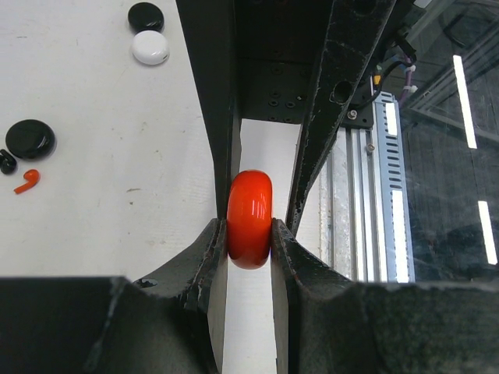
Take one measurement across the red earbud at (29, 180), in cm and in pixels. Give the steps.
Real size ≈ 3.0 cm
Edge pixels: (21, 193), (36, 170)
Size in pixels = √((36 − 21)² + (193 − 170)²) = 27 px
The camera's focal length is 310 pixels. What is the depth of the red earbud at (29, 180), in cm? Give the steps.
Depth = focal length × real size ÷ size in pixels = 310 × 3.0 ÷ 27 = 34.4 cm
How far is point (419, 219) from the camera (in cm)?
41.5
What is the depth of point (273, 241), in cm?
13.1
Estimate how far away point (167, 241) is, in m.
0.35
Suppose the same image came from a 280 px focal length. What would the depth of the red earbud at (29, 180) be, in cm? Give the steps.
Depth = focal length × real size ÷ size in pixels = 280 × 3.0 ÷ 27 = 31.1 cm
